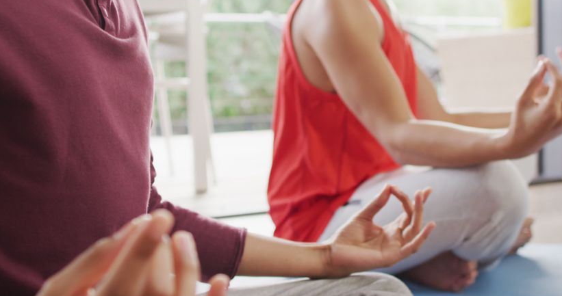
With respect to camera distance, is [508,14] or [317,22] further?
[508,14]

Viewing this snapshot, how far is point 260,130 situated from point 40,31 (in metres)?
5.23

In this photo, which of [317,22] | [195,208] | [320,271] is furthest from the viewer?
[195,208]

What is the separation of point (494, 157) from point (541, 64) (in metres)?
0.23

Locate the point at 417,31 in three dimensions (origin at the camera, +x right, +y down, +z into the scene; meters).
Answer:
(0.81, -0.69, 4.08)

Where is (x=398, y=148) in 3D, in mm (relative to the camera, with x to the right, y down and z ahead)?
(214, 1, 1266)

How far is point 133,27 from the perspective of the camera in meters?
0.77

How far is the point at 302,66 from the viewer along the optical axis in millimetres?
1406

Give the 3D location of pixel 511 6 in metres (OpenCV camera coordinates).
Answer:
(1.08, -0.67, 3.24)

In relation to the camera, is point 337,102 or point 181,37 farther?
point 181,37

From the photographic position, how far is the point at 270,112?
5.75 m

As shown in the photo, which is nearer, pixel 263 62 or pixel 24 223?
pixel 24 223

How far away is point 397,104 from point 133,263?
0.95 meters

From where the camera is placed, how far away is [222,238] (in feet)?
2.81

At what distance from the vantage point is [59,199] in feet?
2.11

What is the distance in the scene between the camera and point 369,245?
92cm

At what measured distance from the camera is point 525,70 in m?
2.99

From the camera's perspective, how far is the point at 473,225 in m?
1.37

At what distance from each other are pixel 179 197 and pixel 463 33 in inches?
57.6

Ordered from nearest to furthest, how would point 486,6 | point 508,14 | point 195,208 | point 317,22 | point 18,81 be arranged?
point 18,81
point 317,22
point 195,208
point 508,14
point 486,6

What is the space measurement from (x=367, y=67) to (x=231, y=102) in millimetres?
4420

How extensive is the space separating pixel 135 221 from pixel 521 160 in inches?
73.7

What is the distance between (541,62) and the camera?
1.11 meters
